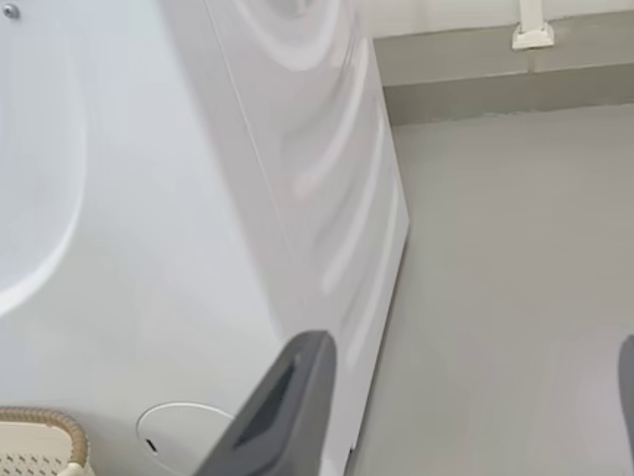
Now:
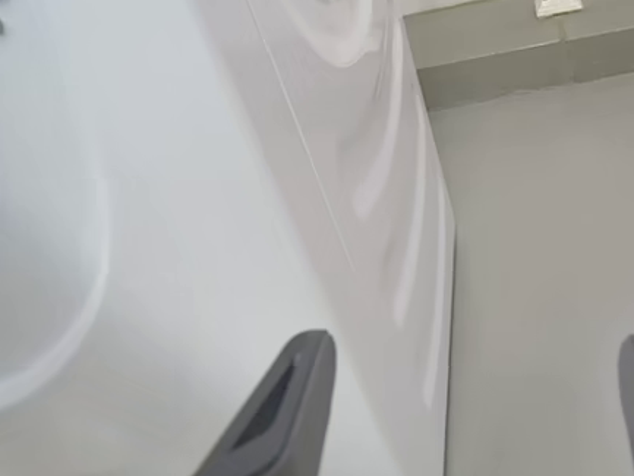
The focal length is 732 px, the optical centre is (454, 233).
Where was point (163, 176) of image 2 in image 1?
[129, 143]
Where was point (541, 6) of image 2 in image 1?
[516, 39]
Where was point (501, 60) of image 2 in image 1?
[474, 83]
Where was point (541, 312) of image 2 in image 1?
[468, 308]
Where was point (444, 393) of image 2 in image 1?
[369, 366]
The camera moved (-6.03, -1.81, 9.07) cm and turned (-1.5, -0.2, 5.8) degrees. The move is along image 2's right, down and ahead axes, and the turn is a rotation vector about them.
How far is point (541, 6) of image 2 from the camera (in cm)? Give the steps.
Same point in image 1: (516, 39)
Lens distortion: small
Corrected for the turn = (516, 39) rotated by (1.5, 0.2, -5.8) degrees = (498, 13)
Disparity in x = 498 - 541 = -43 px
Pixels from centre = 498 - 454 = 44 px
Depth = (focal length · move right - pixels from centre · move ahead) / disparity = (732 · (-6.03) - 44 · 9.07) / (-43) = (-4413.96 - 399.08) / (-43) = -4813.04 / (-43) = 111.9 cm
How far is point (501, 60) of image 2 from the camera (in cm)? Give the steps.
Same point in image 1: (474, 83)
Lens distortion: small
Corrected for the turn = (474, 83) rotated by (1.5, 0.2, -5.8) degrees = (460, 62)
Disparity in x = 460 - 501 = -41 px
Pixels from centre = 460 - 454 = 6 px
Depth = (focal length · move right - pixels from centre · move ahead) / disparity = (732 · (-6.03) - 6 · 9.07) / (-41) = (-4413.96 - 54.42) / (-41) = -4468.38 / (-41) = 109.0 cm
